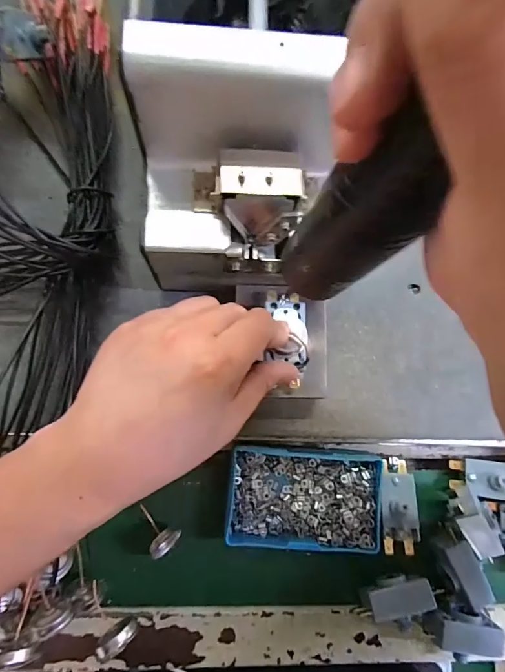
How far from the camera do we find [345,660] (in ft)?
0.960

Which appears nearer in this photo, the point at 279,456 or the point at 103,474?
the point at 103,474

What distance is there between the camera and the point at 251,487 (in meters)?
0.302

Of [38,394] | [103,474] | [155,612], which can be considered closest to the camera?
[103,474]

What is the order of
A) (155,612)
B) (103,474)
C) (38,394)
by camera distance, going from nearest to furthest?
(103,474) → (38,394) → (155,612)

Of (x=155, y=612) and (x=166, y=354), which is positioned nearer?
(x=166, y=354)

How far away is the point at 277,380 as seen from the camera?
0.785ft

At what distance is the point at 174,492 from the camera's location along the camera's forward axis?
1.018ft

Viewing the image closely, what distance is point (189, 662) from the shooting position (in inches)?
11.19

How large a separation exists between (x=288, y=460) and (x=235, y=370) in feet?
0.482

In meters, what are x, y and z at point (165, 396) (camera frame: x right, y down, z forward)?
(-0.041, 0.029, 0.187)

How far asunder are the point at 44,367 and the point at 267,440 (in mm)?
164

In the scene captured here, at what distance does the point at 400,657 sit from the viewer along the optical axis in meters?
0.296

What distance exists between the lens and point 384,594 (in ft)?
0.919

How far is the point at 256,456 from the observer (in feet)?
0.990

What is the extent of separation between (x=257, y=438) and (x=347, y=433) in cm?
6.9

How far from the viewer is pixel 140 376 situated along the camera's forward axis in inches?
7.53

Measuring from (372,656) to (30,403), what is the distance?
309 millimetres

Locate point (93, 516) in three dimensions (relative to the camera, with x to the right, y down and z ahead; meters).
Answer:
(-0.073, 0.083, 0.180)

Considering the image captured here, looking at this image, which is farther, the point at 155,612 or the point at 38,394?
the point at 155,612

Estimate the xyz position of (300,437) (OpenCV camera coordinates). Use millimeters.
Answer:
(37, 77, 299)

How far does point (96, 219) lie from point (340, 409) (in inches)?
8.94

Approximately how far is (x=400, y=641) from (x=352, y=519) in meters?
0.101
